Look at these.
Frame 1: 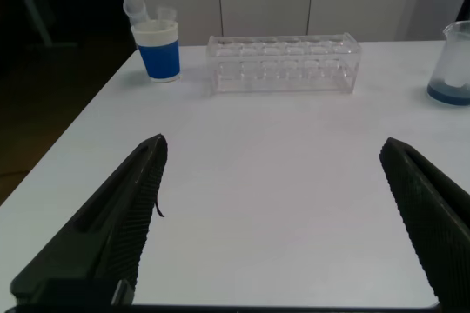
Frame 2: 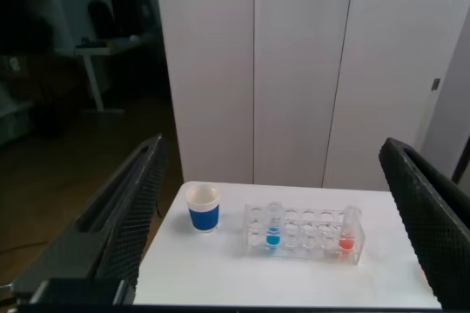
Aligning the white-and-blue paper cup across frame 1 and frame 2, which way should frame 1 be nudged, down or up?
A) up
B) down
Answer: B
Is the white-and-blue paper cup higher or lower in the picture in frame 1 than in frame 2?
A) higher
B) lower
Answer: A
